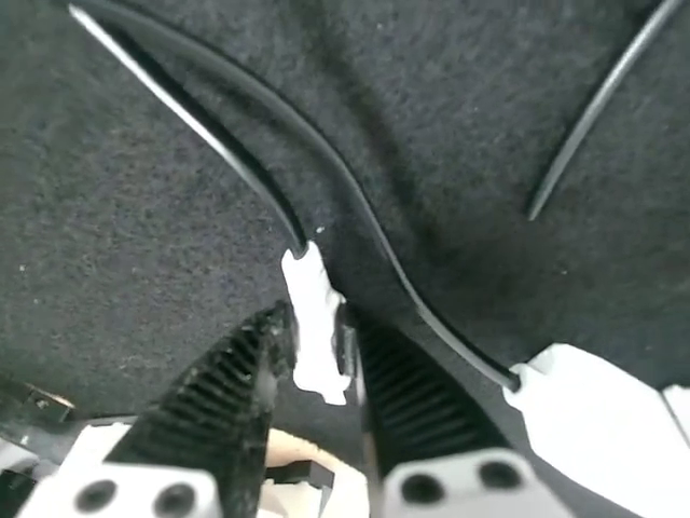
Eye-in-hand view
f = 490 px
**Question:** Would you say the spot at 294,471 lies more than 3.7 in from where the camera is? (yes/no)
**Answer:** yes

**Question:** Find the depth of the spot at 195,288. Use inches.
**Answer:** 5.3

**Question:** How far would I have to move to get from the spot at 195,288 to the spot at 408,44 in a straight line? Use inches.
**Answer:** 3.3

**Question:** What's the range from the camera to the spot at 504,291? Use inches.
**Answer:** 4.8

